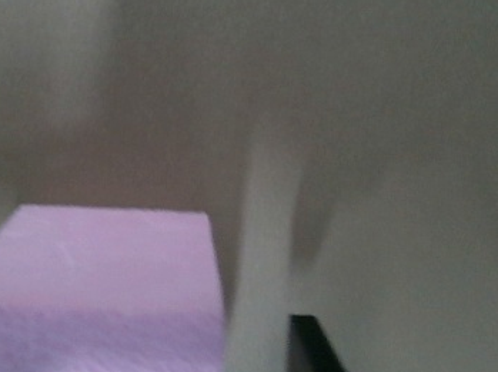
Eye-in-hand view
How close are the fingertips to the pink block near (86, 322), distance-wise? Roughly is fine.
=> Around 5 cm to the pink block near (86, 322).
